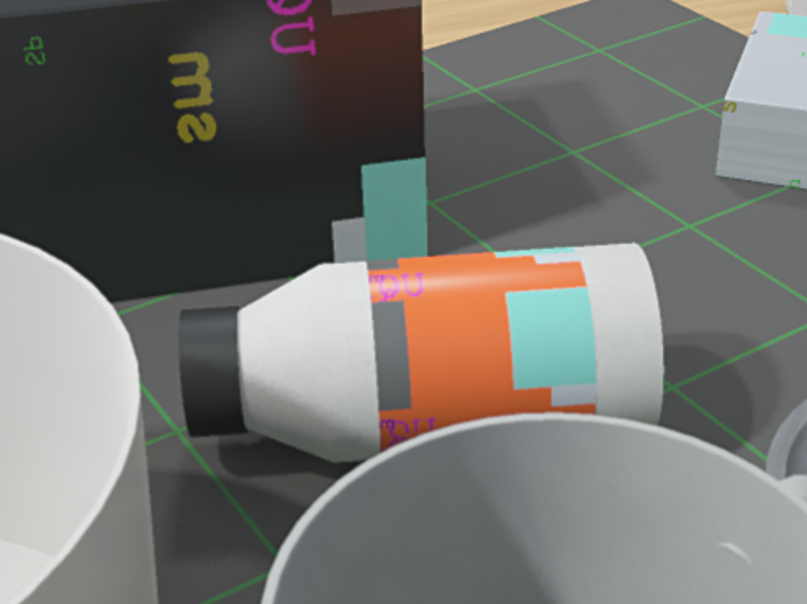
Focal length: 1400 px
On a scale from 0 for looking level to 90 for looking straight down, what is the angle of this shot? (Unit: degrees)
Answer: 35
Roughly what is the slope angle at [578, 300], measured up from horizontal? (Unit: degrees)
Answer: 27
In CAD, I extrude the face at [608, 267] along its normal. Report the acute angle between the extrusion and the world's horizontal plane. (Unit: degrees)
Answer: 85
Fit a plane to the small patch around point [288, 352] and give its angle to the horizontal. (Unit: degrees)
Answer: 50
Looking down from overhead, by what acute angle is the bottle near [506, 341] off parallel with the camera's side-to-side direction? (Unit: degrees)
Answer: 5
